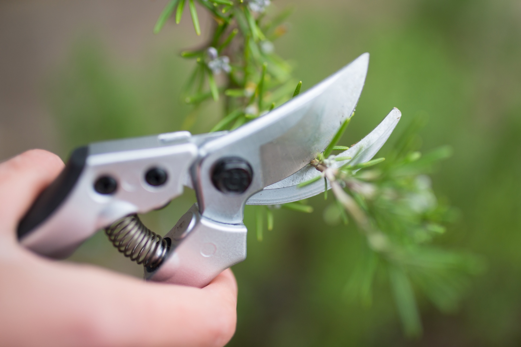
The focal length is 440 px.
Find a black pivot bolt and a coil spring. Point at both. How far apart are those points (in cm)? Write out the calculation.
Black pivot bolt: at (232, 175), depth ≈ 16.1 cm
Coil spring: at (137, 241), depth ≈ 16.6 cm
Gap in the image plane ≈ 4.3 cm
Depth gap = 16.6 - 16.1 = 0.5 cm
Distance = √(gap in the image plane² + depth gap²) = √(4.3² + 0.5²) = 4.3 cm
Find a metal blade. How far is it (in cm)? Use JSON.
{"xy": [280, 140], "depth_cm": 16.1}
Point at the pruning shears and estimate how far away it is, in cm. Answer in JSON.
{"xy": [200, 170], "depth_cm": 16.1}
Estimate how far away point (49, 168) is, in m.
0.17
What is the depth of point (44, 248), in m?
0.15
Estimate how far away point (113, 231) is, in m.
0.16
